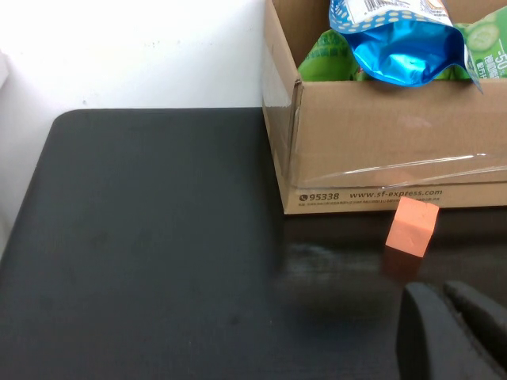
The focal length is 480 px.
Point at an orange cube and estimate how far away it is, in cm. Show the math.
Location: (413, 227)
Edges: (405, 251), (421, 202)
Size in the image = √((421 − 405)² + (251 − 202)²) = 52 px
Physical size ≈ 5.0 cm
Distance = focal length × physical size / size in the image = 480 × 5.0 / 52 = 46.2 cm
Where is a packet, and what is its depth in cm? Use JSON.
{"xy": [404, 41], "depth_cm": 37.8}
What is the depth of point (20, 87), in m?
0.629
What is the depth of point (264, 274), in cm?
44.1
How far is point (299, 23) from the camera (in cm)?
58.8
